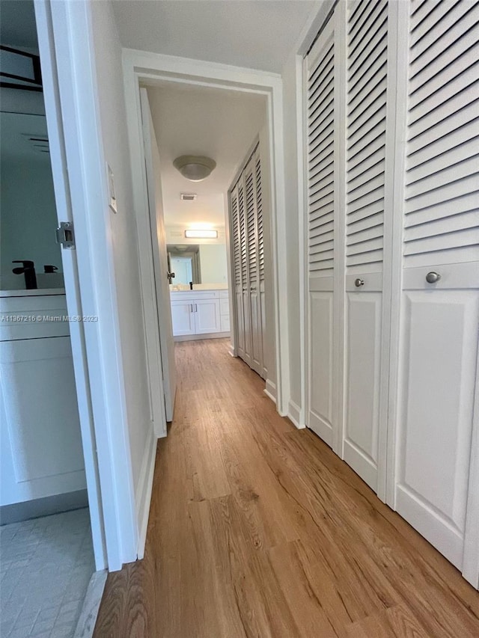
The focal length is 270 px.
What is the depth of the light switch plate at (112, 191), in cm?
91.7
